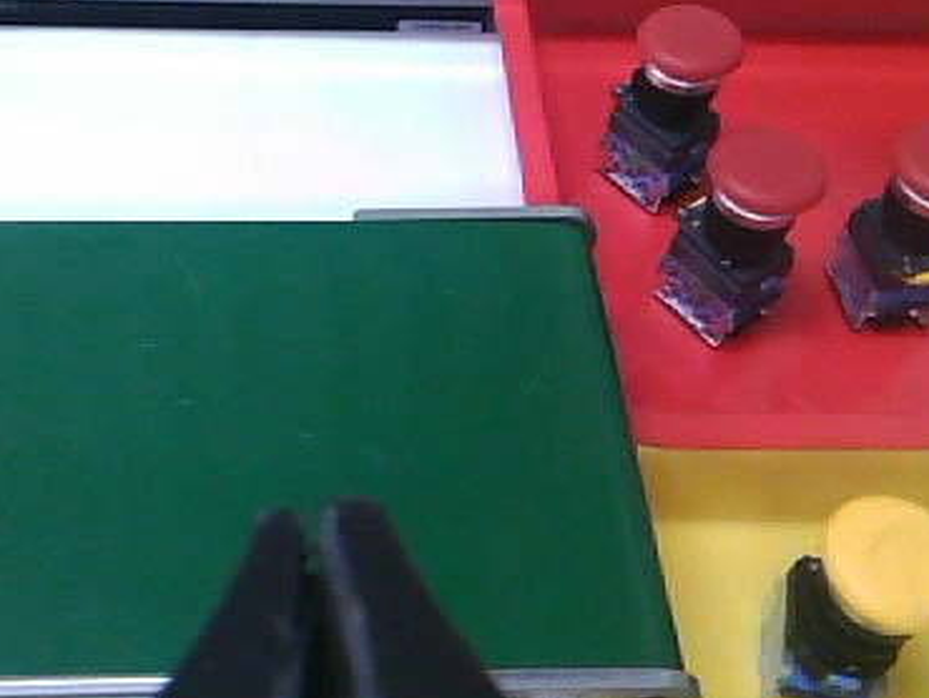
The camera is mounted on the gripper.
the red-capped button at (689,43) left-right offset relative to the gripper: Right by 12.9 centimetres.
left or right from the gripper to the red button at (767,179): Right.
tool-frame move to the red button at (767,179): Right by 14.2 centimetres, down by 4.4 centimetres and forward by 28.8 centimetres.
